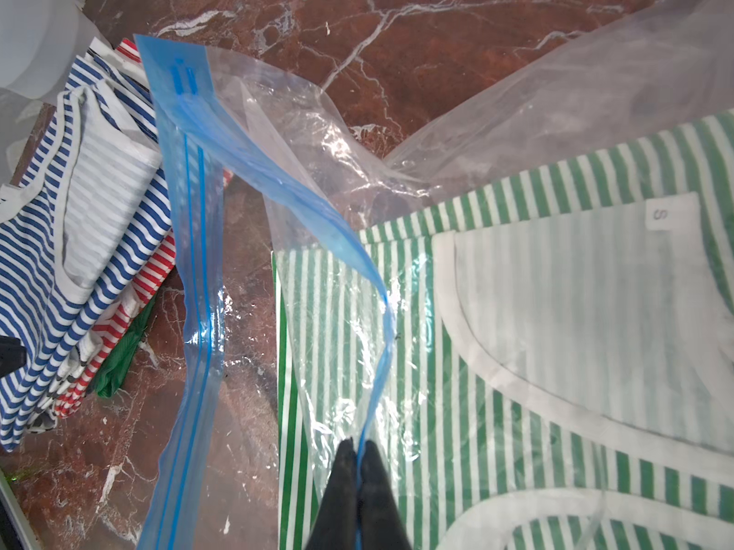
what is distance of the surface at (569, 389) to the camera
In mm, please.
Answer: 169mm from the camera.
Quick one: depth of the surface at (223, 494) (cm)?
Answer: Estimated at 24.0cm.
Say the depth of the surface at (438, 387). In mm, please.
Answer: I'd estimate 193mm.
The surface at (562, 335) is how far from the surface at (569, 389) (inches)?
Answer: About 1.0in apart.
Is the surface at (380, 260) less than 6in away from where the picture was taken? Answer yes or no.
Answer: no
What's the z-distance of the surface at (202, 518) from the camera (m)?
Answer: The camera is 0.244m from the surface at (202, 518).
